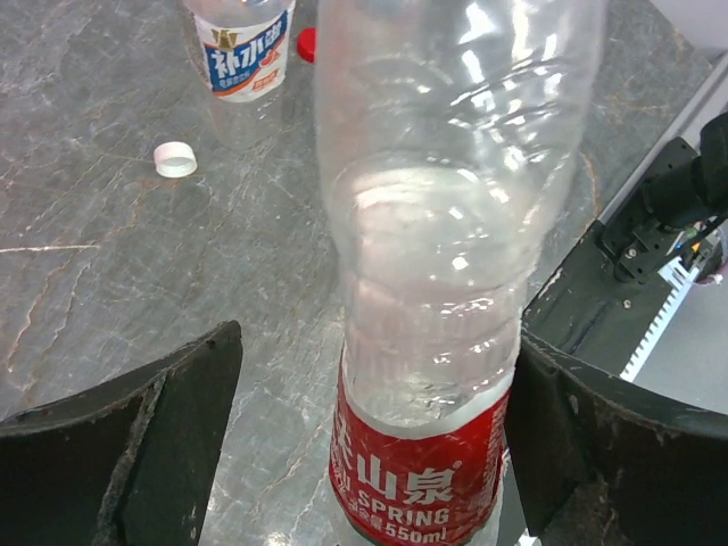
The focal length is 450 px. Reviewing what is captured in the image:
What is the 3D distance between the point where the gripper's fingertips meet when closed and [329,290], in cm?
23.2

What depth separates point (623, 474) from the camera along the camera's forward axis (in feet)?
0.236

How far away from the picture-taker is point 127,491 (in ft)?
0.259

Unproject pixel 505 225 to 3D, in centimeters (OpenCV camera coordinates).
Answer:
(2.4, -0.9, 8.1)

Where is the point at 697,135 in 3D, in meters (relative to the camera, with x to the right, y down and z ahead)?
(0.407, -0.172, 0.548)

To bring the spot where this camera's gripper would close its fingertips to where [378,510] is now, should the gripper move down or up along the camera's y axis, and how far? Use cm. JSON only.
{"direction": "down", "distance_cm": 3.3}

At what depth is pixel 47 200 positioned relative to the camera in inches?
13.24

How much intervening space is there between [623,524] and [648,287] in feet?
1.528

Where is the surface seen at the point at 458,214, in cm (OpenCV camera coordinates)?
(1.5, -1.0, 7.8)

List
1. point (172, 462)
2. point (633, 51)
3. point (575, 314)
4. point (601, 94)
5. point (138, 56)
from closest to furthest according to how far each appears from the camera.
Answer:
1. point (172, 462)
2. point (138, 56)
3. point (575, 314)
4. point (601, 94)
5. point (633, 51)

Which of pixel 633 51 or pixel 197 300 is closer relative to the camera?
pixel 197 300

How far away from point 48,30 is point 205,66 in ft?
0.633

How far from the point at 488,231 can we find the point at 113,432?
0.073 m

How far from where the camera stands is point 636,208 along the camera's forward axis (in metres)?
0.477

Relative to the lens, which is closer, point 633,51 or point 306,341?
point 306,341

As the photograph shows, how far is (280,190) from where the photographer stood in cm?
38.8

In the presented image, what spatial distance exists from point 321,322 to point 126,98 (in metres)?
0.249

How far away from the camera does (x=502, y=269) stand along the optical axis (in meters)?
0.081

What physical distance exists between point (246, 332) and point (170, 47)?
263mm

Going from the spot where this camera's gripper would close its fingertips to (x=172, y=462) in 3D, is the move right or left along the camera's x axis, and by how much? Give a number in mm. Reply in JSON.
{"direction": "left", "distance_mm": 42}

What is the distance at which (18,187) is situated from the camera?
33.3 centimetres

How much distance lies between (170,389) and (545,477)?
8.7cm

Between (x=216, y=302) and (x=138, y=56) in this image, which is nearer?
(x=216, y=302)

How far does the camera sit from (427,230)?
78 mm

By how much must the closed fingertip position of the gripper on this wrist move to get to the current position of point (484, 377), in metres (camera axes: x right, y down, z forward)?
(0.024, 0.000, -0.062)

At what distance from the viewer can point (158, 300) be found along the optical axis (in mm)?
341

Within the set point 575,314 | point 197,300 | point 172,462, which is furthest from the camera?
point 575,314
